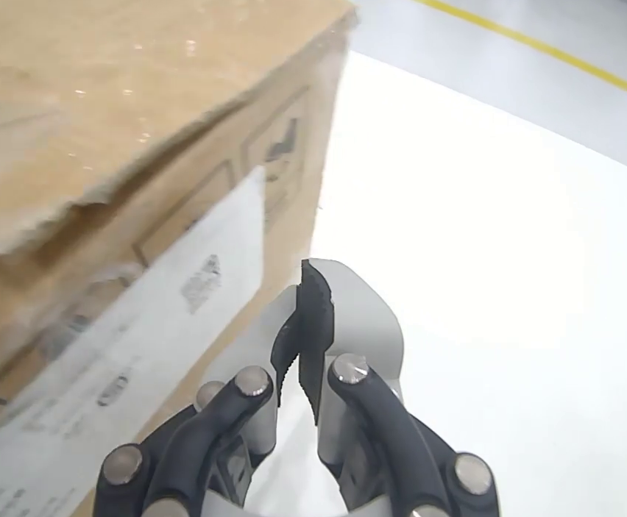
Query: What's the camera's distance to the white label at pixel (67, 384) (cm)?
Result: About 8 cm.
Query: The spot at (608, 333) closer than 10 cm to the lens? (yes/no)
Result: No.
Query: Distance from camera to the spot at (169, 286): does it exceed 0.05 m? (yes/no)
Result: Yes.
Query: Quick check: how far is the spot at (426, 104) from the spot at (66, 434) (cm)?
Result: About 39 cm.
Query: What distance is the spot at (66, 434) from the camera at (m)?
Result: About 0.09 m.
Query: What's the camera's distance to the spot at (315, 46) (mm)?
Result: About 105 mm.
